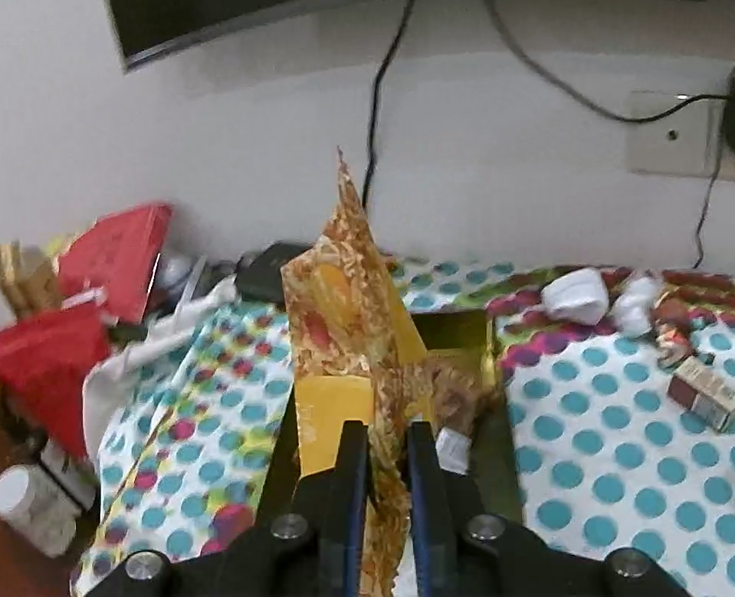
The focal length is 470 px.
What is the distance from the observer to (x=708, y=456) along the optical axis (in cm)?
27.1

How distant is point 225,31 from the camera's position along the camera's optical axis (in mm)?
368

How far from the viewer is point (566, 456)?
31.1 cm

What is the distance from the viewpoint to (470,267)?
1.753 ft

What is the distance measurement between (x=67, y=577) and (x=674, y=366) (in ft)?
2.34

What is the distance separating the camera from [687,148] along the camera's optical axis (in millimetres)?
376

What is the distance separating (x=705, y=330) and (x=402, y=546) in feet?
1.32

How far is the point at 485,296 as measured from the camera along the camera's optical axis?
1.593 ft

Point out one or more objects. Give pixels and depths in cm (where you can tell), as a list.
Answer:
- socket (691, 131): 36.4 cm
- thin patterned orange-gold wrapper (349, 307)
- dotted cloth (623, 469): 28.8 cm

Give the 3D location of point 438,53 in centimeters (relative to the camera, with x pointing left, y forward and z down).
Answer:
(-6.8, 41.8, -24.3)

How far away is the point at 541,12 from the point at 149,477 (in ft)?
1.80

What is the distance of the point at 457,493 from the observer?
8.4cm

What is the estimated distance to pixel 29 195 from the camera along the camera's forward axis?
748 millimetres

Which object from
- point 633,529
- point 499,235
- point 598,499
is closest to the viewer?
point 633,529

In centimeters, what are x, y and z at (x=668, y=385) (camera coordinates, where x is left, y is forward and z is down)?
(-25.6, 33.7, 7.3)

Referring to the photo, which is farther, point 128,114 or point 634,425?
point 128,114

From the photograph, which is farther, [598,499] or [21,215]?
[21,215]

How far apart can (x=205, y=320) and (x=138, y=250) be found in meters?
0.17
